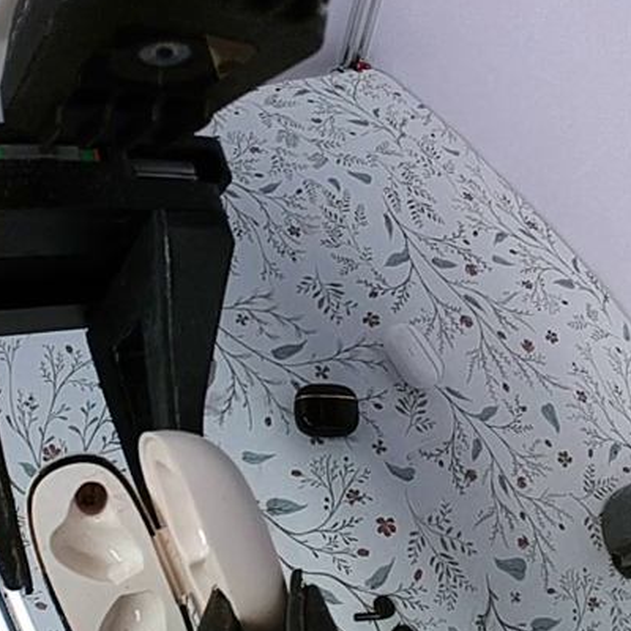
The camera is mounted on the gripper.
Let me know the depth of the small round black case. Approximately 16.8 inches.
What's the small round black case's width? Approximately 2.1 inches.
